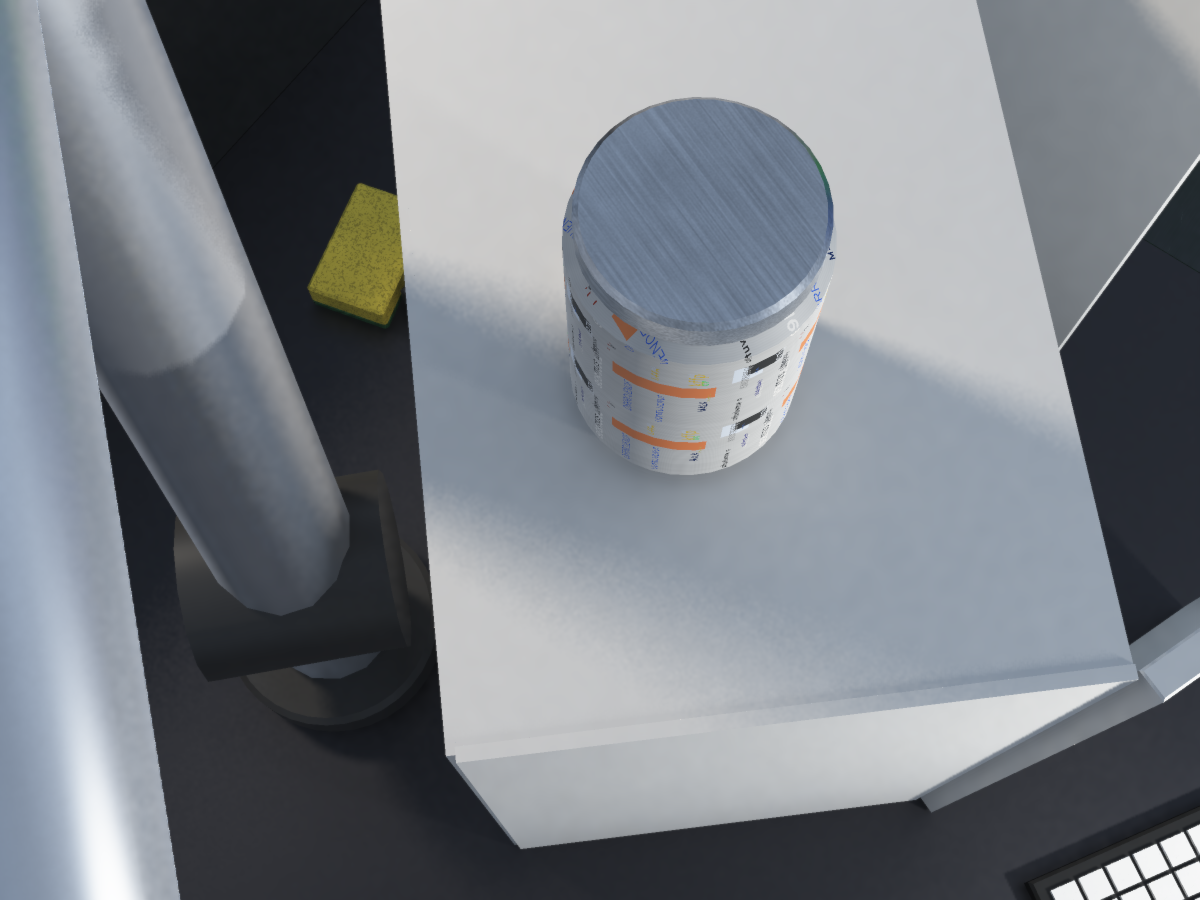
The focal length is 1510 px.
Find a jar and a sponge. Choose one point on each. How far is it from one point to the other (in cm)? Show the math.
Jar: pixel (694, 281), depth ≈ 45.8 cm
Sponge: pixel (363, 260), depth ≈ 105.5 cm
Offset across the image ≈ 21.0 cm
Depth offset = 105.5 - 45.8 = 59.7 cm
Total distance = √(offset across the image² + depth offset²) = √(21.0² + 59.7²) = 63.3 cm
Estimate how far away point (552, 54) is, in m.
0.644
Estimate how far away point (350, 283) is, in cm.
104.9
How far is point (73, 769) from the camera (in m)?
0.346
